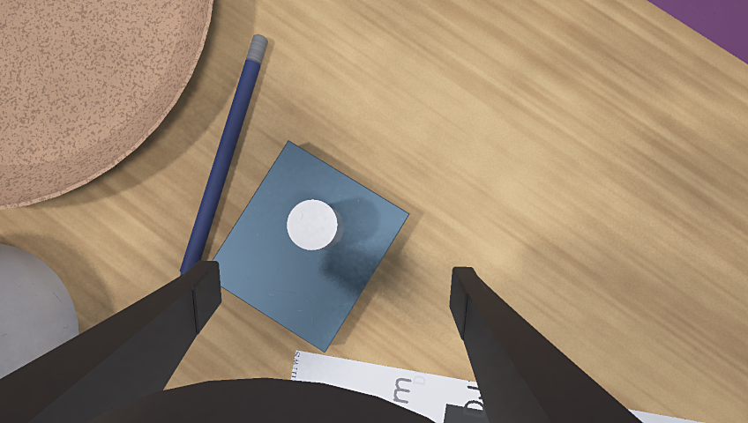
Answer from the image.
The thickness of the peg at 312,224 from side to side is 2 cm.
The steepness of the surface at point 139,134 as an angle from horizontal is 43°.
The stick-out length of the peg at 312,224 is 3 cm.
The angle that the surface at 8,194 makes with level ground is 41°.
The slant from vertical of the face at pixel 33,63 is 90°.
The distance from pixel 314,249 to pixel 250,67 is 11 cm.
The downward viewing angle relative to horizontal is 86°.
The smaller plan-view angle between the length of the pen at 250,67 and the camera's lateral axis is 74°.
